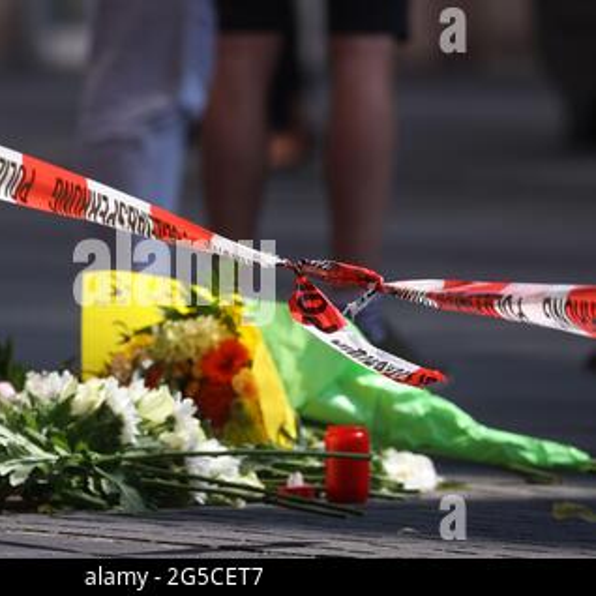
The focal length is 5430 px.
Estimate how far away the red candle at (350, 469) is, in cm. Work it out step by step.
Edges: (347, 425), (348, 503)
True size ≈ 14.9 cm
Apparent size = sqrt((348 - 347)^2 + (503 - 425)^2) = 78 px
Depth = focal length * true size / apparent size = 5430 * 14.9 / 78 = 1037.3 cm
